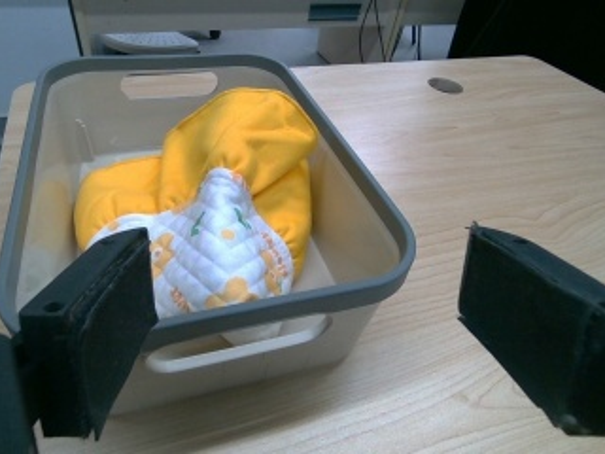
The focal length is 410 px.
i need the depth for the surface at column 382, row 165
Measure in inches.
16.6 in
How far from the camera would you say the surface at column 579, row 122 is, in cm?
55.9 cm
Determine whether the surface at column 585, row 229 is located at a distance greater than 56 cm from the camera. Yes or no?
No
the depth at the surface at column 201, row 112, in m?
0.285 m
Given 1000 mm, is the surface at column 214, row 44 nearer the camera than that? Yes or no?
No
